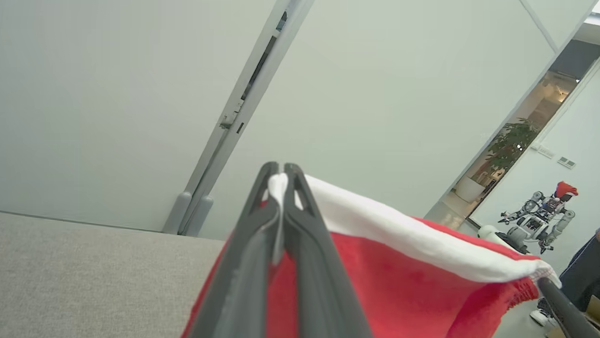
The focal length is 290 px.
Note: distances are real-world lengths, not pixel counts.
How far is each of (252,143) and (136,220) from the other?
1.356 ft

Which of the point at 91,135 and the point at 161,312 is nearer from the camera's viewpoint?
the point at 161,312

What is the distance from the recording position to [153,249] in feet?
1.45

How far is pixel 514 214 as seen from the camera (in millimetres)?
3385

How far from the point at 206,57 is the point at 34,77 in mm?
357

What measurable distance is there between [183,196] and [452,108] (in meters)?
0.97

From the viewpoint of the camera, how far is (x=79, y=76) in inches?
21.89

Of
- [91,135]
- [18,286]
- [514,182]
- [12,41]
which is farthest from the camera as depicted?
[514,182]

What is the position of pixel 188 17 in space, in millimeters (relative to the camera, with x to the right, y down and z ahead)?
(-241, -330, 592)

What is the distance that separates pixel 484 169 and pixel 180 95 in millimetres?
4628

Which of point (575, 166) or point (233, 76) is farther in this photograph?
point (575, 166)

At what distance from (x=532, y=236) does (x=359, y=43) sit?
337.1 centimetres

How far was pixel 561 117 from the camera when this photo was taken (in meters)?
3.64

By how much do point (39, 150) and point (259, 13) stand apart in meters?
0.60

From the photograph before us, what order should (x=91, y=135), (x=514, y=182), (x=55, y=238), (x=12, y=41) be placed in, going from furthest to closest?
(x=514, y=182)
(x=91, y=135)
(x=12, y=41)
(x=55, y=238)

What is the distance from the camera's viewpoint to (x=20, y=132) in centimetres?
55.8

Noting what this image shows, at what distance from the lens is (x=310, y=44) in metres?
0.74

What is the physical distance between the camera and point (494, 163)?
13.765 feet

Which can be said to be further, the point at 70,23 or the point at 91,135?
the point at 91,135

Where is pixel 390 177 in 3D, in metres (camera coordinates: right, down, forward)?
(0.348, 0.029, 1.161)

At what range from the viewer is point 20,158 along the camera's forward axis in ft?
1.92

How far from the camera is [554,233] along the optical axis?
3123 millimetres

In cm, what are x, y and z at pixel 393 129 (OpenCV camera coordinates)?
(32.2, -13.8, 102.7)
